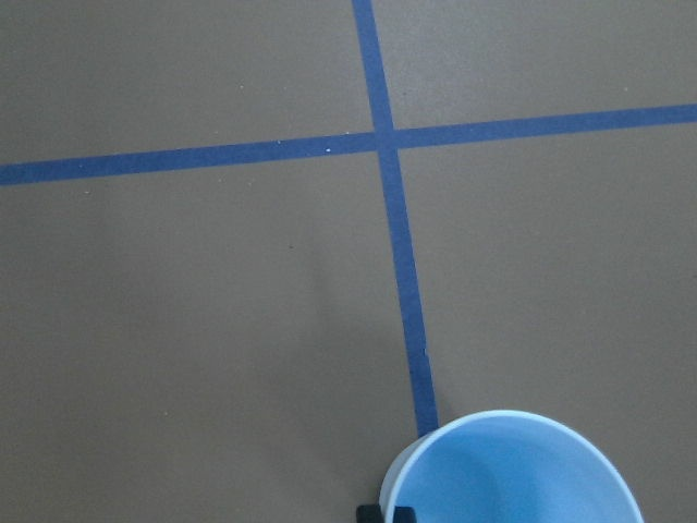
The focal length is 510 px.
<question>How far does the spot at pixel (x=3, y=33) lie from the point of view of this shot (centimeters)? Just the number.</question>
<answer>23.9</answer>
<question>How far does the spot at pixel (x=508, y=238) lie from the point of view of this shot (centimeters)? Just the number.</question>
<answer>24.4</answer>
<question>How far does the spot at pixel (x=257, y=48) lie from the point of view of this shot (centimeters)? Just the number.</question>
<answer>24.9</answer>
